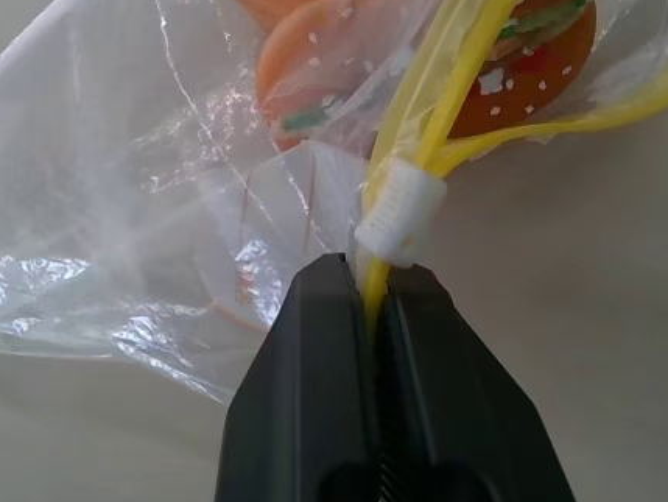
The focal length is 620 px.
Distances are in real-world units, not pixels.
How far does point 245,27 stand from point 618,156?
11.6 cm

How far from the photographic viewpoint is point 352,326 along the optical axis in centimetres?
7.2

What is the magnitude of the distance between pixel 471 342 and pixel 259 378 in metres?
0.025

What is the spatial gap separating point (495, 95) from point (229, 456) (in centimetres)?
10.1

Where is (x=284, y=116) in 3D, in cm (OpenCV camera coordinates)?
(-1.2, -3.4, 15.2)

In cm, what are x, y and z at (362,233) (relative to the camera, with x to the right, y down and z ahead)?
(0.4, -0.2, 8.2)

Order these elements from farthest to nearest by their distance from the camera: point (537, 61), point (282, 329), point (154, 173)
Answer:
point (154, 173) > point (537, 61) > point (282, 329)

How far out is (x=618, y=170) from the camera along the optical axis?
0.138 metres

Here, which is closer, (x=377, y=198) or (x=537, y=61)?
(x=377, y=198)

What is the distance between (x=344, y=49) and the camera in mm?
145

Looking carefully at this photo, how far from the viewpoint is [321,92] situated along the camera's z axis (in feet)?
0.485

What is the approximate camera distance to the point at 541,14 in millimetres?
128

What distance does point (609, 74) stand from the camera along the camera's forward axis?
0.151 m

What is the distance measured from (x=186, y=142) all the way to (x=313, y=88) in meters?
0.054

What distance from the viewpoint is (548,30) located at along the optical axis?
0.430ft

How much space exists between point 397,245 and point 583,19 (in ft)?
0.283

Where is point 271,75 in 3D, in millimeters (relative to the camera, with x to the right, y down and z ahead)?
(-16, -45, 155)

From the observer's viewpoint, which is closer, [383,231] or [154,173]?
[383,231]

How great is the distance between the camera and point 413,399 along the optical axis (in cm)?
6.6

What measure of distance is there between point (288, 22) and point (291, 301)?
0.100 metres

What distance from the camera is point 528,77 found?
0.135 metres

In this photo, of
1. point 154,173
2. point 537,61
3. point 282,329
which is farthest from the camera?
point 154,173
